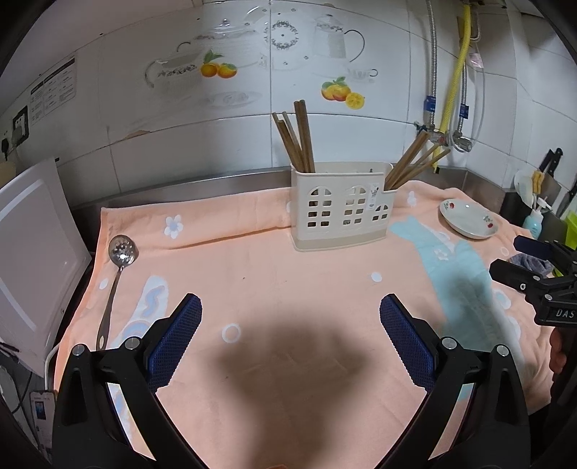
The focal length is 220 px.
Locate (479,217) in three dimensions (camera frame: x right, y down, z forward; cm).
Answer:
(52.7, -4.5, 45.5)

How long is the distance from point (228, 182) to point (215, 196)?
0.035 metres

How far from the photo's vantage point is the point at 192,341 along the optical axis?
234 mm

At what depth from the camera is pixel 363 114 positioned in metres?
0.408

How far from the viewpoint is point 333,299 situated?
0.981 ft

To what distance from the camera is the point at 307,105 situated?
1.229 feet

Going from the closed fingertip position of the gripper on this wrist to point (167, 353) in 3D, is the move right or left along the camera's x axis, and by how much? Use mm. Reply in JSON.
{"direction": "left", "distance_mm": 49}

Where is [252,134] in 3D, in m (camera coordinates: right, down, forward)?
(-0.070, -0.184, 0.382)

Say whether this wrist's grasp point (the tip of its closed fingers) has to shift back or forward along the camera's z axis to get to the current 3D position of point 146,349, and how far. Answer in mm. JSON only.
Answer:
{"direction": "back", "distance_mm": 68}

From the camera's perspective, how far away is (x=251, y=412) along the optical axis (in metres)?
0.167

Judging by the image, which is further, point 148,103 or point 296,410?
point 148,103

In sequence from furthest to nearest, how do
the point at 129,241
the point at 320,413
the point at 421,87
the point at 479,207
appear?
1. the point at 479,207
2. the point at 421,87
3. the point at 129,241
4. the point at 320,413

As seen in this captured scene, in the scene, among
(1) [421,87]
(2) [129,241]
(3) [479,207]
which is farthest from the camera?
(3) [479,207]

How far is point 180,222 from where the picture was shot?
0.389m

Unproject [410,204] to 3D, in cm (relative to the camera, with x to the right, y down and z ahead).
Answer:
(31.5, -7.5, 52.0)

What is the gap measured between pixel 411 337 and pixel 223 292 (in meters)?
0.280

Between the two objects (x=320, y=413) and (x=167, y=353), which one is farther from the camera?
(x=320, y=413)

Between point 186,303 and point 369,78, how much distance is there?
0.498 metres

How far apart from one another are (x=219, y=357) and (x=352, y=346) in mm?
157

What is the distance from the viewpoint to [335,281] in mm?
329

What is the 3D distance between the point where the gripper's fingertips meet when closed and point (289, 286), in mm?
196

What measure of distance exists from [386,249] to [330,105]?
30.2 cm

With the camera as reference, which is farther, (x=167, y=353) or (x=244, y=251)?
(x=244, y=251)

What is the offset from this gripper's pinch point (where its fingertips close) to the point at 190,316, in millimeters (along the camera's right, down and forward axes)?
(-48, 5, -36)

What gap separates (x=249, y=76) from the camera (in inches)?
12.55

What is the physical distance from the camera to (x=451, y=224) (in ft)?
1.425

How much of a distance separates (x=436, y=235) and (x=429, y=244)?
5.2 cm
